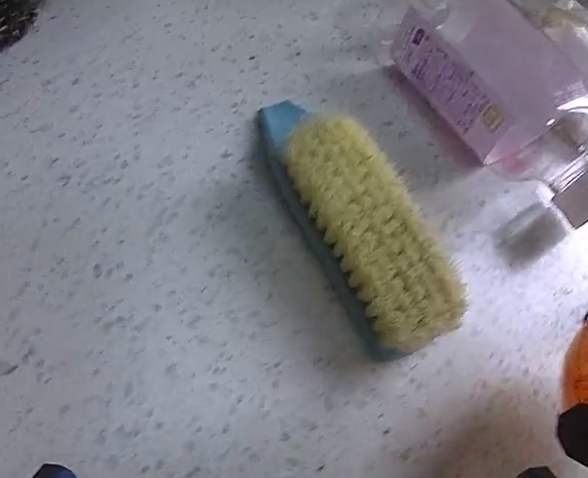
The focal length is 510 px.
1. Between the spot at (549, 161) and the spot at (287, 280), which is nearer the lens?
1. the spot at (287, 280)
2. the spot at (549, 161)
1. the spot at (287, 280)
2. Can you tell how far the spot at (569, 60) is from the camera?
1. 19.7 centimeters
2. 28.5 centimeters
1. 19.7 centimeters
3. Tell me if the spot at (51, 367) is farther away than the spot at (319, 78).
1. No
2. Yes
1. No
4. Report the depth value at the spot at (570, 223).
1. 19.6 centimeters
2. 10.4 centimeters
1. 19.6 centimeters
5. Checking: how far is the spot at (498, 276) from my camera right now?
1. 11.2 centimeters
2. 19.0 centimeters
2. 19.0 centimeters
